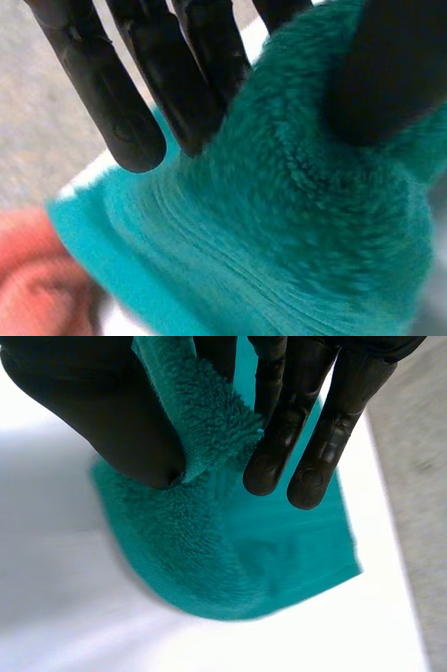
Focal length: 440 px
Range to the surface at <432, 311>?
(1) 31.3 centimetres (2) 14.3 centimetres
2

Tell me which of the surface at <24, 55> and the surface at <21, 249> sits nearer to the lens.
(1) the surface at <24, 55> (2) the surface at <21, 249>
2

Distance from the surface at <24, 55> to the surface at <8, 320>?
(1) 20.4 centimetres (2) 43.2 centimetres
2

